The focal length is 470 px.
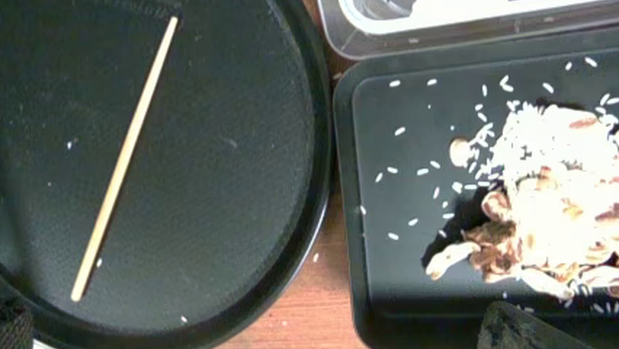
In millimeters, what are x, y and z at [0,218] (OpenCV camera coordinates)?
(-264, 39, 376)

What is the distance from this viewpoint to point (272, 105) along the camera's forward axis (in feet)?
1.085

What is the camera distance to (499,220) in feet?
1.044

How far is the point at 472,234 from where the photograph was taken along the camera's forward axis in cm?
32.0

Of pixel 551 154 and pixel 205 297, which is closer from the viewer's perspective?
pixel 551 154

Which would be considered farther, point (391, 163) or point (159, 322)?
point (159, 322)

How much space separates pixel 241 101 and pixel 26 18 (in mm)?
189

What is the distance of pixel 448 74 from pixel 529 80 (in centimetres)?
4.8

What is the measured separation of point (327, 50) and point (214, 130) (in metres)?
0.098

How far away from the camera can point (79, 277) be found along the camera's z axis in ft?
1.220

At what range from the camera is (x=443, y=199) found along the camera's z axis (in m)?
0.327

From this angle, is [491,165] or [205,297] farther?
[205,297]

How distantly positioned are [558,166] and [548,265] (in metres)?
0.063

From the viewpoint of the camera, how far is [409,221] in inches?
13.11

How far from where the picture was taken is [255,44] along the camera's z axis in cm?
32.5

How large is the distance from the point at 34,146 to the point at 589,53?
1.315 feet

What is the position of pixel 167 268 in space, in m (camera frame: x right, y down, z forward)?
(-0.111, 0.073, 0.361)

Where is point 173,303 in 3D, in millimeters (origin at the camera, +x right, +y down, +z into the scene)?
(-107, 101, 365)

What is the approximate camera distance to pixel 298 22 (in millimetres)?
308

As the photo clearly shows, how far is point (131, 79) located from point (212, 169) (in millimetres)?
93

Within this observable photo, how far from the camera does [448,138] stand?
321 mm
